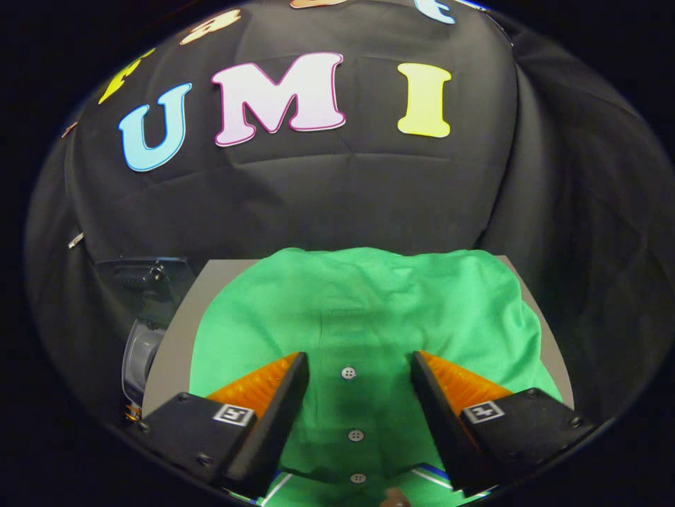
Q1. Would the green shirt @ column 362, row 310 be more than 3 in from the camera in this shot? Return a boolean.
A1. True

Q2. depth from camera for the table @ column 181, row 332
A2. 7.8 in.

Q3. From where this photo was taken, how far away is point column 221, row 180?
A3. 23.4 in.

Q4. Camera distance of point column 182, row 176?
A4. 22.1 in.

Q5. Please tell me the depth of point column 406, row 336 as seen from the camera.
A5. 5.8 in.

